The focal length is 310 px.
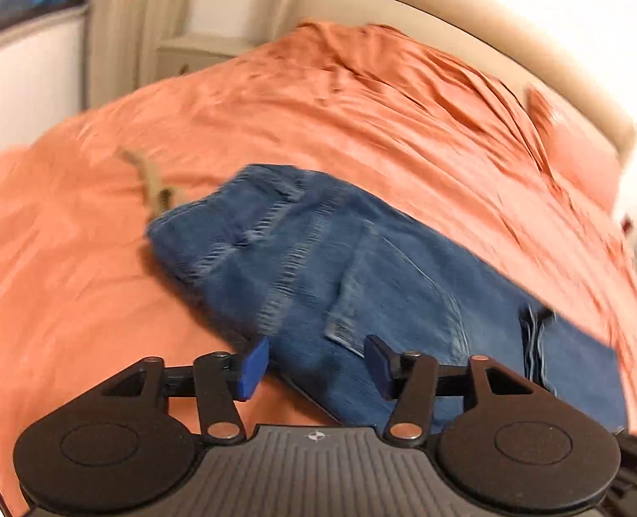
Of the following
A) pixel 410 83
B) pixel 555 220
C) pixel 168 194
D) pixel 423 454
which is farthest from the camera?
pixel 410 83

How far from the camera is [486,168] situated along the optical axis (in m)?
0.617

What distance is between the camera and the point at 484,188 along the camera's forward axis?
21.03 inches

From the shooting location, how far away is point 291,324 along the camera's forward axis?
18.5 cm

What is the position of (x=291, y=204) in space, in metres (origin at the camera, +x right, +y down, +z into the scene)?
(-0.022, -0.046, 0.254)

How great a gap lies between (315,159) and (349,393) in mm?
285

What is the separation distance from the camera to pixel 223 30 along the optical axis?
44.47 inches

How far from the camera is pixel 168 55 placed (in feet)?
3.069

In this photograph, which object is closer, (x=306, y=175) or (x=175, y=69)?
(x=306, y=175)

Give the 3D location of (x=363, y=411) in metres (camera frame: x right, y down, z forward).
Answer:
(0.027, 0.090, 0.163)

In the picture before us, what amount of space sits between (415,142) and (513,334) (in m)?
0.396

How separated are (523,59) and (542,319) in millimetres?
1242

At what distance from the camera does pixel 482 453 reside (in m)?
0.047

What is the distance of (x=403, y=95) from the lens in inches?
29.11

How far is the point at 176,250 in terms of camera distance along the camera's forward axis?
18.6 cm

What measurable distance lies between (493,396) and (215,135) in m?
0.374

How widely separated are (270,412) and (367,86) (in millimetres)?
796

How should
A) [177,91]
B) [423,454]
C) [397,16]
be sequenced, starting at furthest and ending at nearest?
[397,16], [177,91], [423,454]

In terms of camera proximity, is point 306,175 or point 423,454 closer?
point 423,454

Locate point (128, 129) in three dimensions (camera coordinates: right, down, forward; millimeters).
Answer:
(-226, -156, 294)

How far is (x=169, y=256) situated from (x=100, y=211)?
0.319 ft

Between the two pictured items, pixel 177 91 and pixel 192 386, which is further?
pixel 177 91

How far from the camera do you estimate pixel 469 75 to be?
78.5 cm
